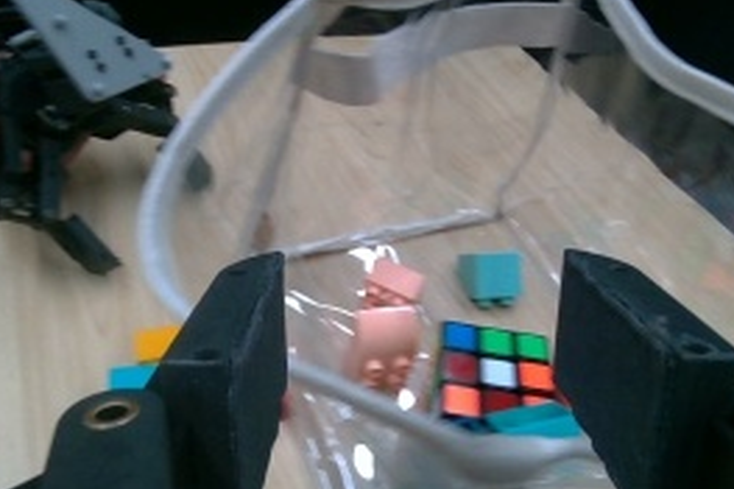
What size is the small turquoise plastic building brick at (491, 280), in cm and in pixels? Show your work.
Physical size ≈ 3.7 cm
Edge pixels: (461, 280), (520, 280)
Size in the image = 520 - 461 = 59 px
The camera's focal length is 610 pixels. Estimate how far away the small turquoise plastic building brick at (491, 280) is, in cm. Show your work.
Distance from the camera = focal length * physical size / size in the image = 610 * 3.7 / 59 = 38.3 cm
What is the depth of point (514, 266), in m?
0.39
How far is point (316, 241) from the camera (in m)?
0.41
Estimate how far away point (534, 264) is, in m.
0.43
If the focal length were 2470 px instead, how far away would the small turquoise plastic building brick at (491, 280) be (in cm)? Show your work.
Distance from the camera = focal length * physical size / size in the image = 2470 * 3.7 / 59 = 154.9 cm
